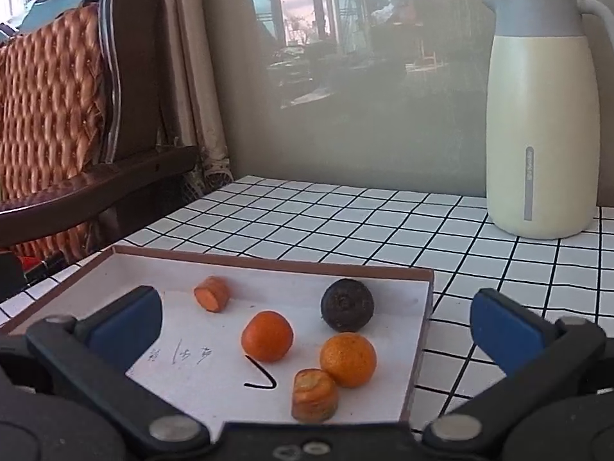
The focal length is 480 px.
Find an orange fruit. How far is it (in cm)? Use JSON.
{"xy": [348, 355], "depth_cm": 31.0}
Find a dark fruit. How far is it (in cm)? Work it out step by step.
Position in the image: (348, 305)
Endpoints: (328, 324), (366, 286)
Apparent size = √((366 − 328)² + (324 − 286)²) = 54 px
Physical size ≈ 4.3 cm
Depth = focal length × physical size / apparent size = 480 × 4.3 / 54 = 38.2 cm
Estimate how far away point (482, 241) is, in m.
0.50
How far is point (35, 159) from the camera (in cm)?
84.1
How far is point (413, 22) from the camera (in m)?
0.62
